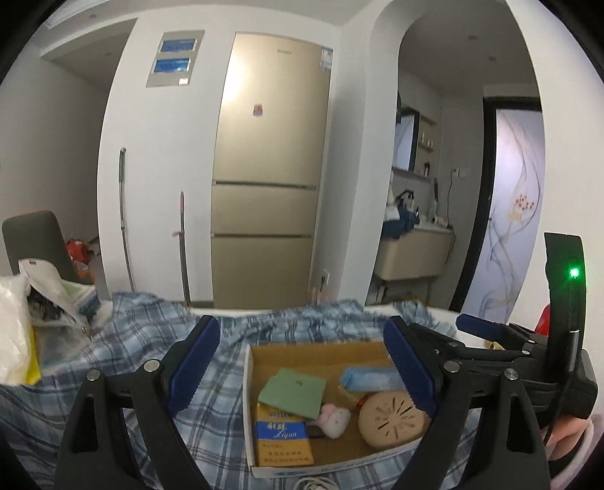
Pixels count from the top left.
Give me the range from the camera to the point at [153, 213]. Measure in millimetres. The estimated depth of the point at [153, 213] from the camera is 1327 mm.
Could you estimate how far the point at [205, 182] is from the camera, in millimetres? In camera coordinates, the point at [205, 182] has a depth of 1382 mm.
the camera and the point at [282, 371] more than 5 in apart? Yes
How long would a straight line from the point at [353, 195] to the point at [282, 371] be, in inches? The straight-line distance between the point at [353, 195] and the point at [282, 371] is 46.9 in.
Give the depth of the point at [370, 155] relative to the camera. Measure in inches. The camera is separated from the point at [370, 155] by 48.6 in.
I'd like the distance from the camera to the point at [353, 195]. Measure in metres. The point at [353, 195] has a depth from the camera of 1.320 m.
